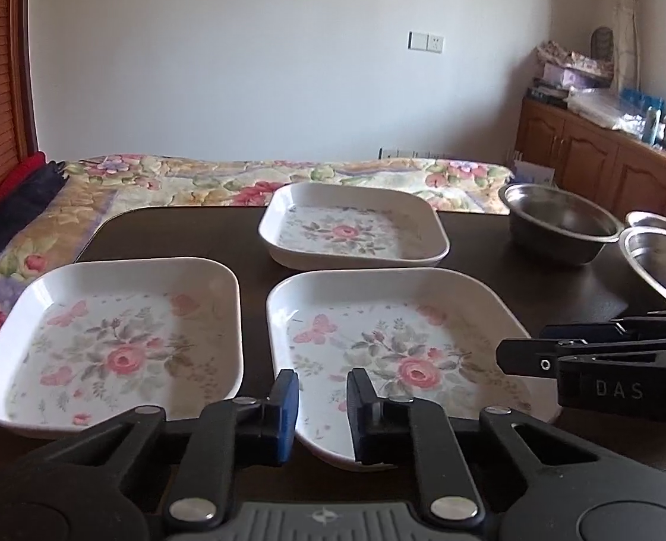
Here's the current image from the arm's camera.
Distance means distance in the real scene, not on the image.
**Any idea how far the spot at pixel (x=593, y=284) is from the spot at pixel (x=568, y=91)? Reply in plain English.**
Roughly 186.8 cm.

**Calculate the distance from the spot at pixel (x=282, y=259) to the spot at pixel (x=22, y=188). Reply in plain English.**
Around 90.0 cm, point to point.

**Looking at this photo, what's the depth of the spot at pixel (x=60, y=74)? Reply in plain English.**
Around 167.8 cm.

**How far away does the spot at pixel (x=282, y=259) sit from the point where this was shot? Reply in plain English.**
Somewhere near 32.4 cm.

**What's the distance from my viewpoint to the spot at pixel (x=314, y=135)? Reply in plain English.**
205.2 cm or so.

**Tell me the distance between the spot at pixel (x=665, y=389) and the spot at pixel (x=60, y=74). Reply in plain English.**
approx 232.0 cm

